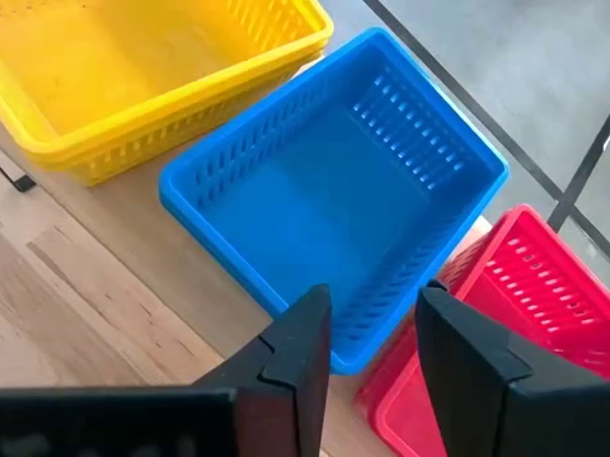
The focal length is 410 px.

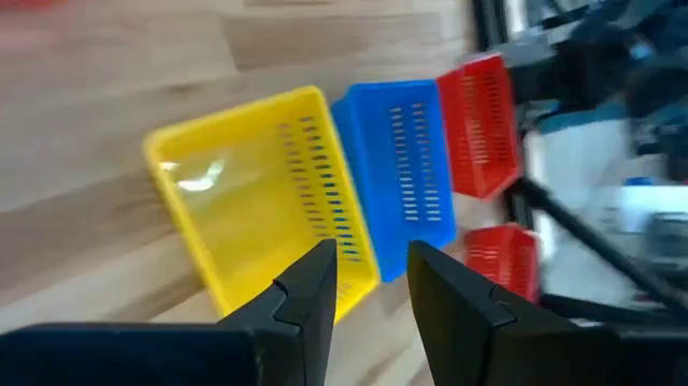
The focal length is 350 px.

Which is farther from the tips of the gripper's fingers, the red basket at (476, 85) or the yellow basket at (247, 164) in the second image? the red basket
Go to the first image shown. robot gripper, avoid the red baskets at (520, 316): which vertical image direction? up
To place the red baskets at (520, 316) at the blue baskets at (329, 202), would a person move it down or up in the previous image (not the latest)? up
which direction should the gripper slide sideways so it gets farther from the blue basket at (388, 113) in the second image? left
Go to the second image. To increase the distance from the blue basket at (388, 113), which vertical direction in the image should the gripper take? down
